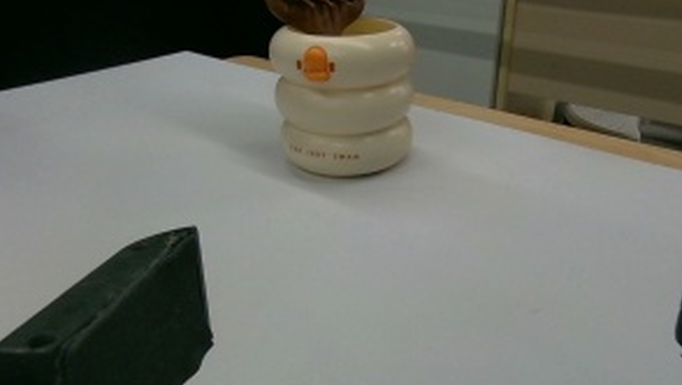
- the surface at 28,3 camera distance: 87.2 cm
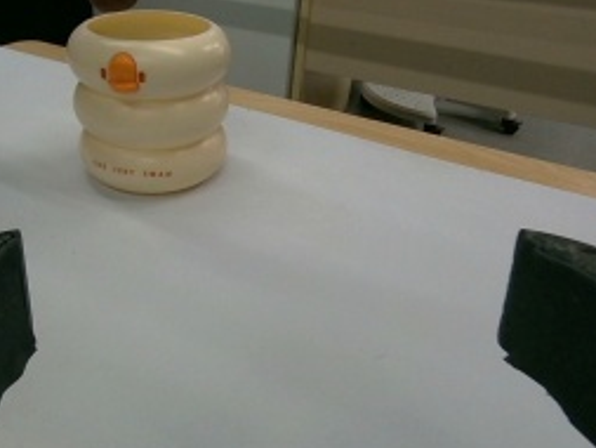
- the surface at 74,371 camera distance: 20.9 cm
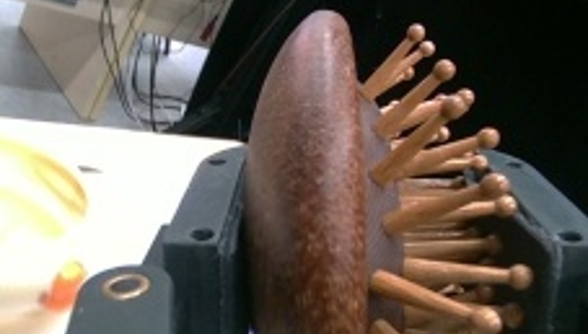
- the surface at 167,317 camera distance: 6.7 cm
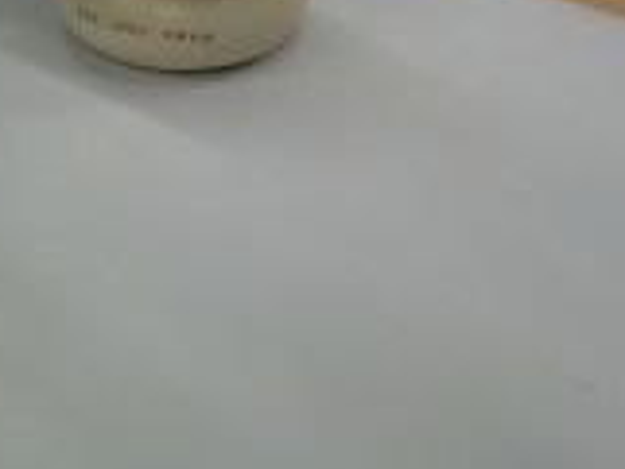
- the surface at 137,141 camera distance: 28.0 cm
